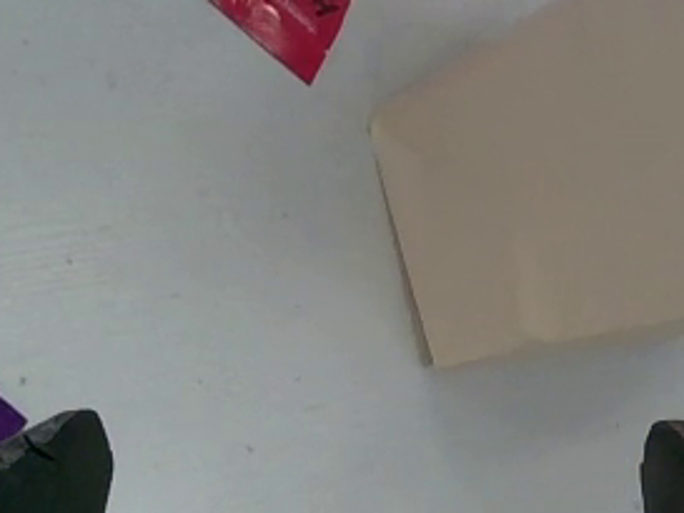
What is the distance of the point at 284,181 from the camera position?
426 millimetres

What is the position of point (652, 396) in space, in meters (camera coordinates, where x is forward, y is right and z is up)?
(0.571, 0.185, -0.083)

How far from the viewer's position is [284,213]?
0.423 m

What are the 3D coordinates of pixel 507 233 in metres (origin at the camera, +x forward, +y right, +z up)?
(0.411, 0.069, 0.009)

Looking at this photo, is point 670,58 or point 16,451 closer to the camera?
point 16,451

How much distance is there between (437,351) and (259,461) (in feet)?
0.349

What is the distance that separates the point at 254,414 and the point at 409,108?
0.509ft

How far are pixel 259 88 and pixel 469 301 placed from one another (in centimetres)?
12.9

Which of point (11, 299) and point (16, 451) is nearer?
point (16, 451)

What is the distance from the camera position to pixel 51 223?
1.171ft

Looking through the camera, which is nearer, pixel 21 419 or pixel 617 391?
pixel 21 419

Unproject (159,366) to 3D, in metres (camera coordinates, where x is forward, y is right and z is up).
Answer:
(0.373, -0.068, -0.042)

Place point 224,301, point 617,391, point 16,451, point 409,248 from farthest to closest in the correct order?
1. point 617,391
2. point 409,248
3. point 224,301
4. point 16,451

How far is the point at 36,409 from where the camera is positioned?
1.119ft

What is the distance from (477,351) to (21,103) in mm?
214

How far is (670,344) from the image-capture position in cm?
59.1

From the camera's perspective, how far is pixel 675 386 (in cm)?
58.8

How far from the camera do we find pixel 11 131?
0.354 meters

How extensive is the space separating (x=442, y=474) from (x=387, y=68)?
194 mm

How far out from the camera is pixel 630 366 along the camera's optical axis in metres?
0.562

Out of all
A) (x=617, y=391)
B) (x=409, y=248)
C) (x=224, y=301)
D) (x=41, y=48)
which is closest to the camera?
(x=41, y=48)

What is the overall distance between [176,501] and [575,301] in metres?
0.174

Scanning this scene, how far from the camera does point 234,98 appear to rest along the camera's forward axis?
0.417 m
